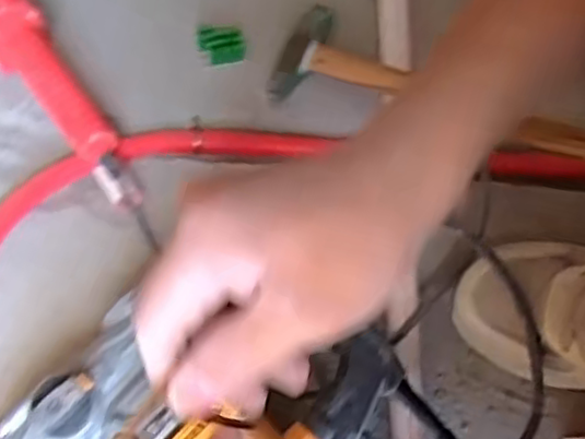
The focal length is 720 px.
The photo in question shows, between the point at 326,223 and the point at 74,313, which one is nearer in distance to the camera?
the point at 326,223

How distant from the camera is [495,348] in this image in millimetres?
572

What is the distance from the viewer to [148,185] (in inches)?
24.60

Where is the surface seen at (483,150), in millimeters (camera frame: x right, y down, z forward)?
(75, -27, 289)

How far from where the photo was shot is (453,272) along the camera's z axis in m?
0.567

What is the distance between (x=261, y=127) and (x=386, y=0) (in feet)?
0.562

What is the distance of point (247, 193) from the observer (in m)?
0.269

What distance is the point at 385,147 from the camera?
0.280m

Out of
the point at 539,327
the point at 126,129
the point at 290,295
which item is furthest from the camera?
the point at 126,129

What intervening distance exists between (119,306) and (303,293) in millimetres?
291

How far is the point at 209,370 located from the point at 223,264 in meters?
0.044

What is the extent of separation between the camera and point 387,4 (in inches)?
27.20

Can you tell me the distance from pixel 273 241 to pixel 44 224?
395mm

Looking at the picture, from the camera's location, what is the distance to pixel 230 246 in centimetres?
25.6

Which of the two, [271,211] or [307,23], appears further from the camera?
[307,23]

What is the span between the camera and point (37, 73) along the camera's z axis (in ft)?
1.905

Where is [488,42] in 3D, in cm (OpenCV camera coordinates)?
(7.8, -7.0, 29.5)

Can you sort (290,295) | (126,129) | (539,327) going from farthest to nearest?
(126,129) > (539,327) > (290,295)

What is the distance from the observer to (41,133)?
0.636 m

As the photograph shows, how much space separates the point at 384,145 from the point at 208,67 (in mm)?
396

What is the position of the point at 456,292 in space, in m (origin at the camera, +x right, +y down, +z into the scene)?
(0.127, 0.057, 0.561)

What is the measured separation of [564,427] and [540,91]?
37.0cm

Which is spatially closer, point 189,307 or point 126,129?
point 189,307
